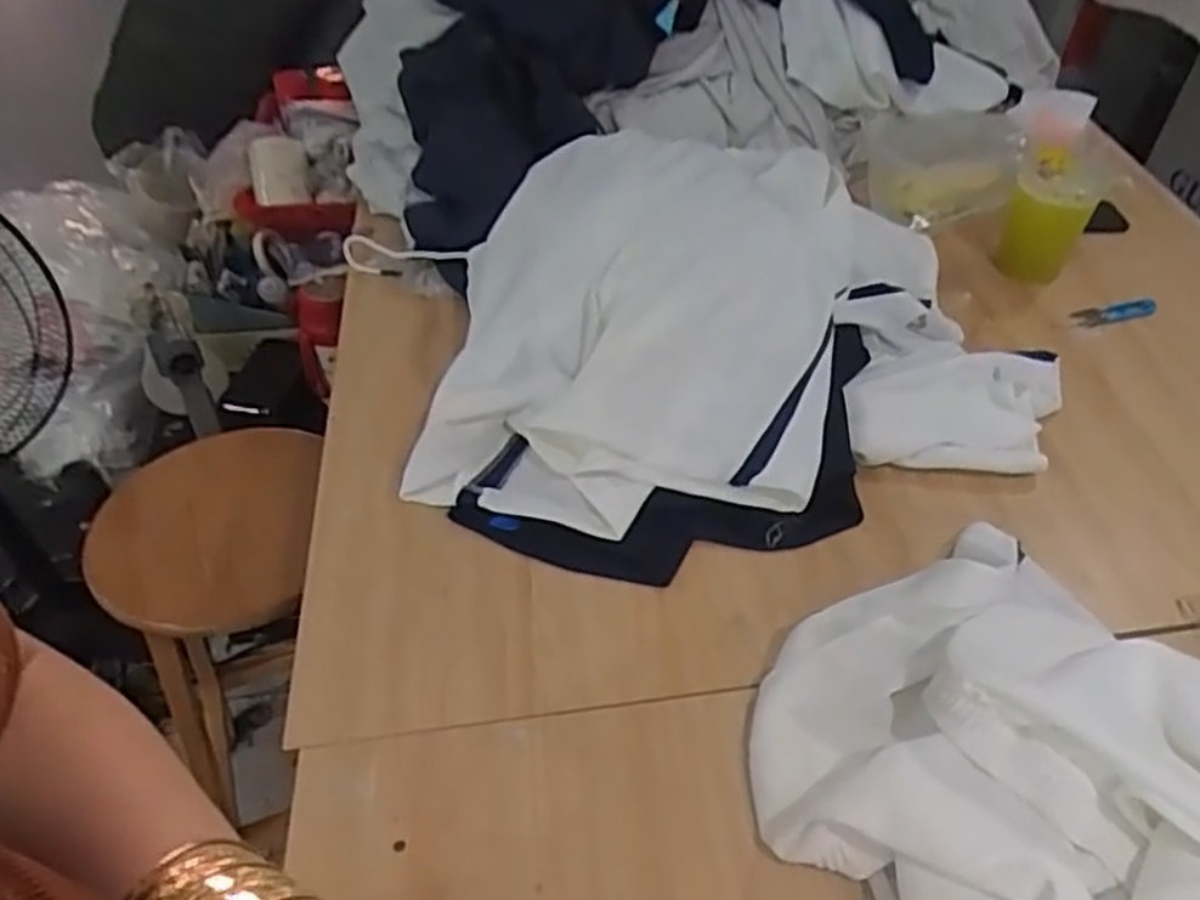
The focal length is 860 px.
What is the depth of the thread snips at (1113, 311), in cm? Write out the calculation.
Endpoints: (1073, 321), (1157, 304)
True size: about 10.9 cm
Apparent size = sqrt((1157 - 1073)^2 + (321 - 304)^2) = 86 px
Distance from the camera = focal length * true size / apparent size = 860 * 10.9 / 86 = 109.0 cm
